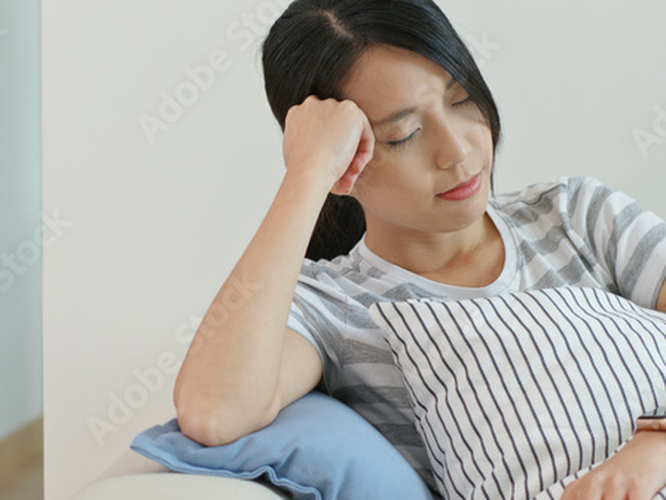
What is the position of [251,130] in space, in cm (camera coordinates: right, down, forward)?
(-14, -21, 179)

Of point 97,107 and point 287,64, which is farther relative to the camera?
point 97,107

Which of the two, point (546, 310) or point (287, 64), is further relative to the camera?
point (287, 64)

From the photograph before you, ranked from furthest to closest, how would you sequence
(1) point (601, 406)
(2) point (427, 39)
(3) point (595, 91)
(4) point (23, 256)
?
1. (4) point (23, 256)
2. (3) point (595, 91)
3. (2) point (427, 39)
4. (1) point (601, 406)

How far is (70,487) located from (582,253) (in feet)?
3.33

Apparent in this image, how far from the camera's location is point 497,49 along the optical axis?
176 cm

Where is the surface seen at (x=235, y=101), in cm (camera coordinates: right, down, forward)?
(-17, -26, 179)

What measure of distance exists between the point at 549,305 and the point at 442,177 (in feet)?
0.73

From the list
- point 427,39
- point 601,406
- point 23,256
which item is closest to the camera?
point 601,406

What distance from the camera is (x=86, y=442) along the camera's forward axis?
5.95 feet

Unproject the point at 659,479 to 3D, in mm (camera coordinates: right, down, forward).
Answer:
(293, 206, 934)

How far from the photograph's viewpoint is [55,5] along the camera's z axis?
1802mm

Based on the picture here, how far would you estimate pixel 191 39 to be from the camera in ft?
5.85

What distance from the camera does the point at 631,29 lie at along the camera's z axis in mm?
1736

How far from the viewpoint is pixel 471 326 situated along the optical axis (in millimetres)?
1130

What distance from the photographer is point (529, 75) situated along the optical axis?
1.76m

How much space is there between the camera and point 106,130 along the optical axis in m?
1.80

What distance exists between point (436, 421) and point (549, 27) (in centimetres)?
88

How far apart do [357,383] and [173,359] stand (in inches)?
23.5

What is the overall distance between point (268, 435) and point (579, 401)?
0.31 m

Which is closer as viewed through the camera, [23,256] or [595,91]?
[595,91]

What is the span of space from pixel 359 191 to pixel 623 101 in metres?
0.63

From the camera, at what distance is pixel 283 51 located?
1.35 m
